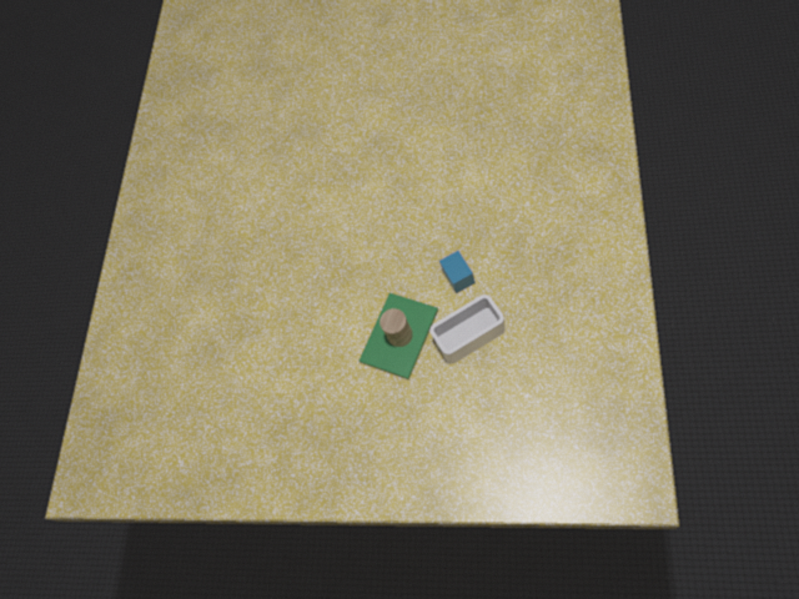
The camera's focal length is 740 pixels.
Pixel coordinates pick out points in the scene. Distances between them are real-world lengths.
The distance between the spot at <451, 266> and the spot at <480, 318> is 7.6 cm.
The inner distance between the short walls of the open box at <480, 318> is 7.7 cm.
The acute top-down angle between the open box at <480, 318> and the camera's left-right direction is 29 degrees.
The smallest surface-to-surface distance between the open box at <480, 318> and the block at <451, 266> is 3.5 cm.
